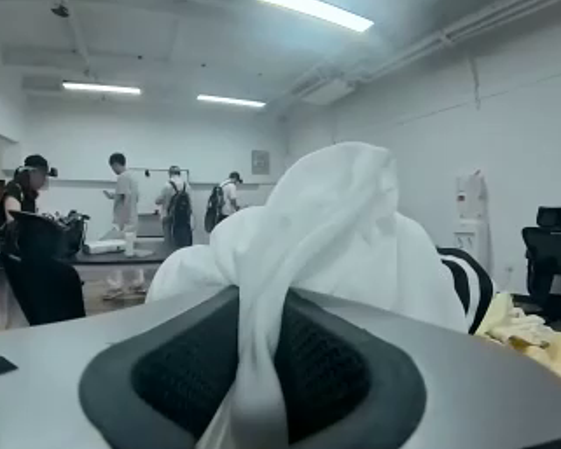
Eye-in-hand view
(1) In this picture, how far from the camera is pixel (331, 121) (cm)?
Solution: approx. 488.6 centimeters
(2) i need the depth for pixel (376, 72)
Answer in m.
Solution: approx. 3.274 meters
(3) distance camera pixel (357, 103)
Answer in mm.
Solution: approx. 4229 millimeters
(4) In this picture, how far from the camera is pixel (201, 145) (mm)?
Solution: approx. 5326 millimeters
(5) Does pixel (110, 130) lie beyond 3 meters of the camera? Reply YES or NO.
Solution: YES
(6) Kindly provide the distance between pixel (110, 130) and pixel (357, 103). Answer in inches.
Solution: approx. 192.1 inches
